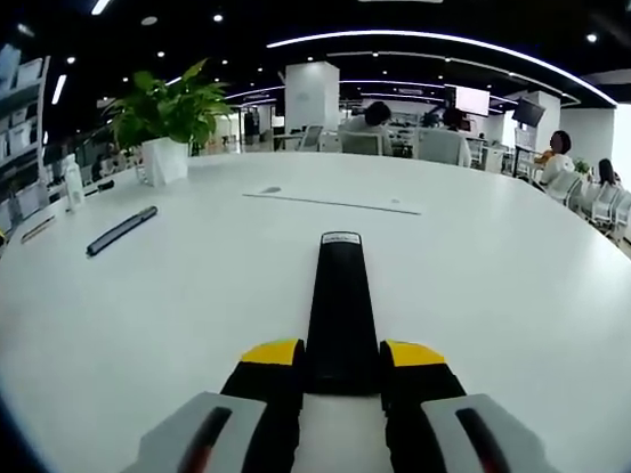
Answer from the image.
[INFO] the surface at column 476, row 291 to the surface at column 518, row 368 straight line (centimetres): 7.8
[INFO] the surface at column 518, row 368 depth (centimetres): 8.5
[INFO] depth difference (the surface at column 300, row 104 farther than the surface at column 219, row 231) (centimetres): 471.9
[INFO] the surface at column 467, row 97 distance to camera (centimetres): 224.3
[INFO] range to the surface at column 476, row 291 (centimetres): 15.4
